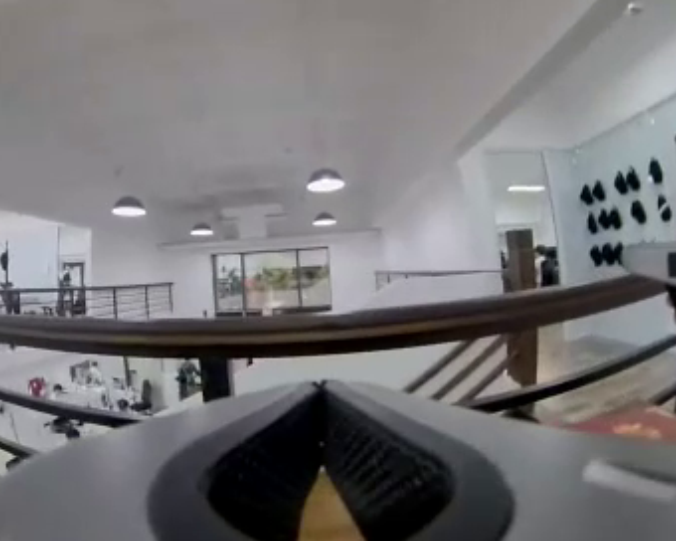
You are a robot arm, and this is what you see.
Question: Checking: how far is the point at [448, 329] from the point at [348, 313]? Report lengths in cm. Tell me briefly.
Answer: Just about 20 centimetres.

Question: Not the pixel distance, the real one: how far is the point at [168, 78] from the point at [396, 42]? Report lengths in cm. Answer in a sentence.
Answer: My estimate is 257 centimetres.

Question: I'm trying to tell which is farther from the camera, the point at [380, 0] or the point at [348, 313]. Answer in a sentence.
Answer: It would be the point at [380, 0].

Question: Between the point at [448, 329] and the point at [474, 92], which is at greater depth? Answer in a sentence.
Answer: That's the point at [474, 92].

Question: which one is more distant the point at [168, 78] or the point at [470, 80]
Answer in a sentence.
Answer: I think the point at [168, 78].

